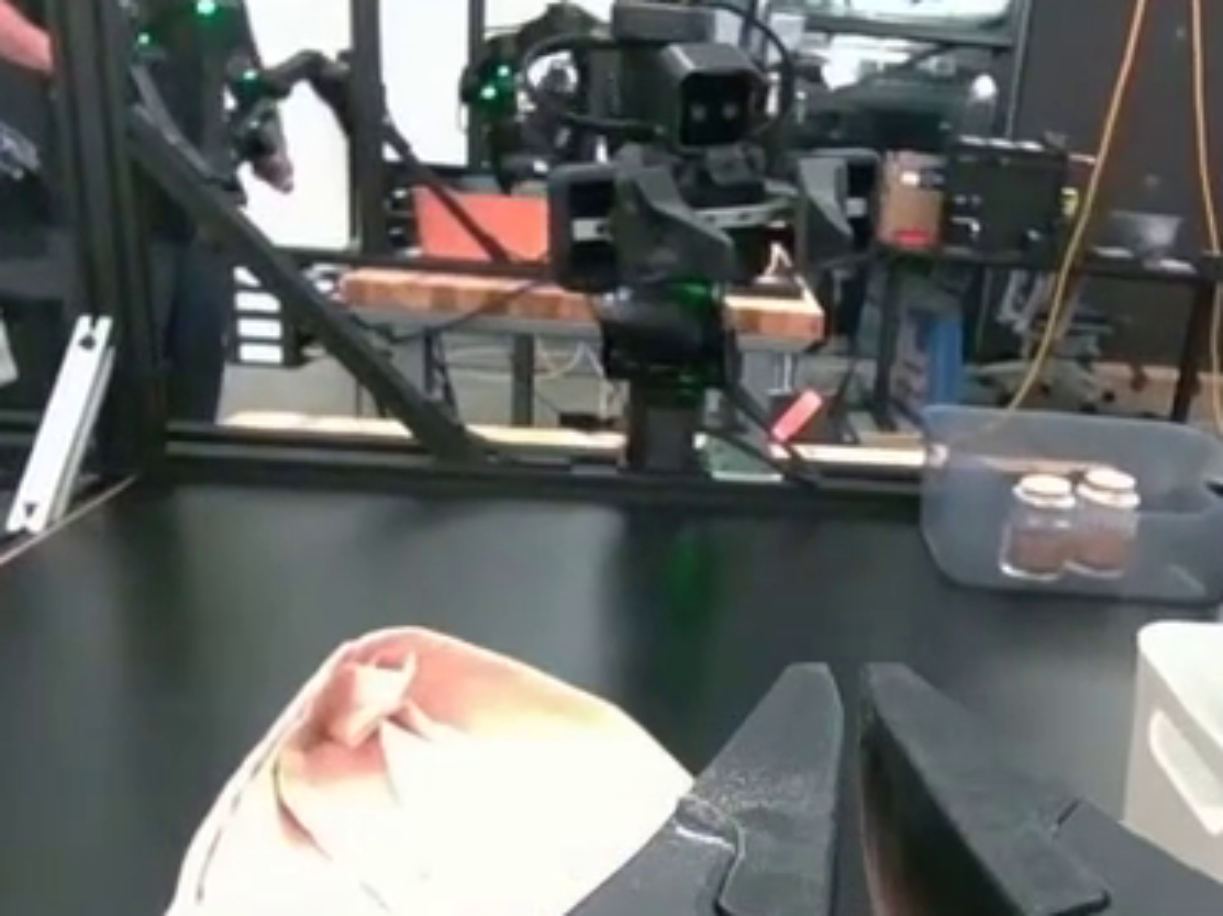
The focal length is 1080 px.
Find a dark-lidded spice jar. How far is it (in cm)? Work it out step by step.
Location: (1040, 542)
Edge pixels: (1036, 476), (1036, 578)
Size in the image = 578 − 476 = 102 px
True size ≈ 6.3 cm
Depth = focal length × true size / size in the image = 1080 × 6.3 / 102 = 66.7 cm
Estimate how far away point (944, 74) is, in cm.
434.9
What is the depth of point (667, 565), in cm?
65.5
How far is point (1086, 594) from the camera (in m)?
0.658
